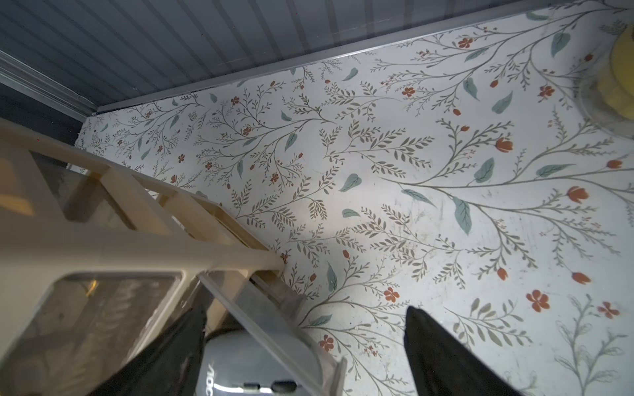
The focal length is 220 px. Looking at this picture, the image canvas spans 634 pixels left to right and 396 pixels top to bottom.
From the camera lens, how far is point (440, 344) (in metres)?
0.076

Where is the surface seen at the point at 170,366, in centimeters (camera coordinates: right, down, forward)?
(-4.2, 4.9, 6.8)

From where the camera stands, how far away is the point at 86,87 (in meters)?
0.583

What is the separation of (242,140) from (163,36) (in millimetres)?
260

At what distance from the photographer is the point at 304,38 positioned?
40.1cm

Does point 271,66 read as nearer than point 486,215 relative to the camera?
No

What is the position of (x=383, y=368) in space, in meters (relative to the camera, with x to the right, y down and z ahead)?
(0.079, 0.169, 0.232)

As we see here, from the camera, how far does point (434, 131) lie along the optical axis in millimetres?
281

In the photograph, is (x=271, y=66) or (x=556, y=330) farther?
(x=271, y=66)

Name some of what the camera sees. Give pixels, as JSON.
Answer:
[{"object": "grey mouse", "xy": [247, 363]}]

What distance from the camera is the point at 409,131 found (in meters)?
0.292

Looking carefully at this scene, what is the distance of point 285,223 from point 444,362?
25.3 centimetres

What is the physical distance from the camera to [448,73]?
296mm

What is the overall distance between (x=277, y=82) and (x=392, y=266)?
338 millimetres

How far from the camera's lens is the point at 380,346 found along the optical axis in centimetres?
23.8

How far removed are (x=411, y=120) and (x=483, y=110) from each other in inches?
3.12

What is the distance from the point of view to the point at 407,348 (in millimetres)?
90

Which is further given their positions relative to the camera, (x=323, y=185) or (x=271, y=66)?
(x=271, y=66)
